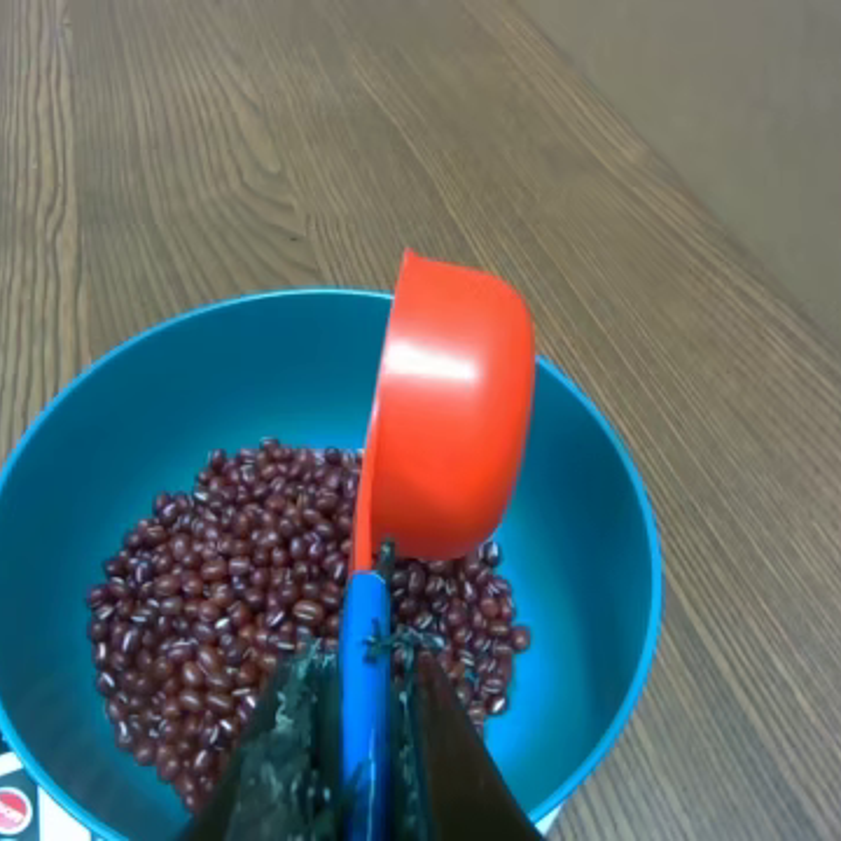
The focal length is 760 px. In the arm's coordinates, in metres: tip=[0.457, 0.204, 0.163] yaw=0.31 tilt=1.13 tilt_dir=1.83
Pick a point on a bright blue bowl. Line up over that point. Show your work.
Bright blue bowl: pixel (253, 370)
Going straight down, the gripper lands at: (382, 695)
Offset right in the picture ≈ -0.034 m
Offset up in the picture ≈ 0.139 m
Picture right, in the arm's axes = (cos(yaw), sin(yaw)) = (cos(0.31), sin(0.31)) = (0.952, 0.305)
Picture up, in the arm's axes = (-sin(yaw), cos(yaw)) = (-0.305, 0.952)
Move = offset right * picture right + offset up * picture up = -0.034 * (0.952, 0.305) + 0.139 * (-0.305, 0.952) = (-0.075, 0.122) m
Target = tip + move = (0.457, 0.204) + (-0.075, 0.122) = (0.382, 0.326) m
Distance to move = sqrt((-0.075)^2 + 0.122^2) = 0.143 m
Lined up to begin with (within 0.02 m)? 0.143 >= 0.02, so no
